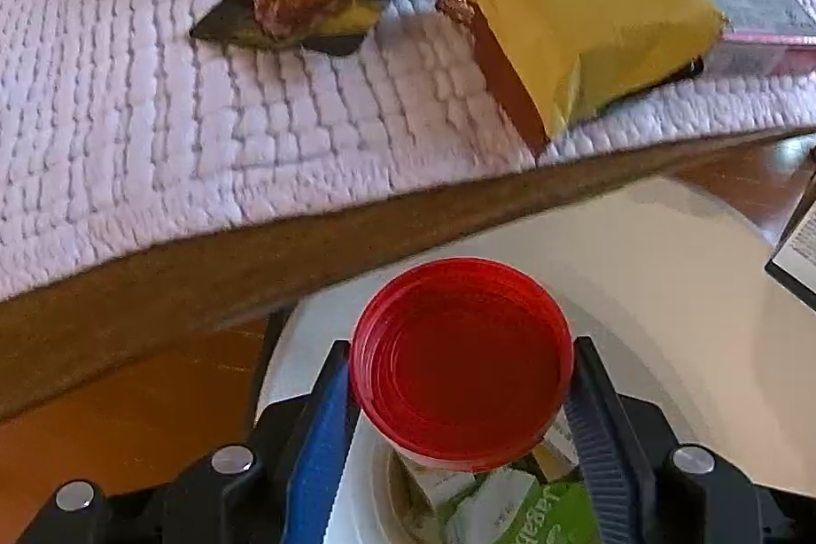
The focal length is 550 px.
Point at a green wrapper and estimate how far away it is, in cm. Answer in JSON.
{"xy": [540, 538], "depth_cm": 30.0}
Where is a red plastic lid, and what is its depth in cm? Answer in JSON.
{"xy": [464, 361], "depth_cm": 11.6}
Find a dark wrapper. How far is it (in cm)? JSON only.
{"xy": [305, 2], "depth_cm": 15.4}
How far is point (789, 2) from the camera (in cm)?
16.8
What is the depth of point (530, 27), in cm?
13.3
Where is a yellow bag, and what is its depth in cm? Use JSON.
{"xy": [588, 24], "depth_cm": 13.0}
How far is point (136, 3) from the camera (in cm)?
15.5
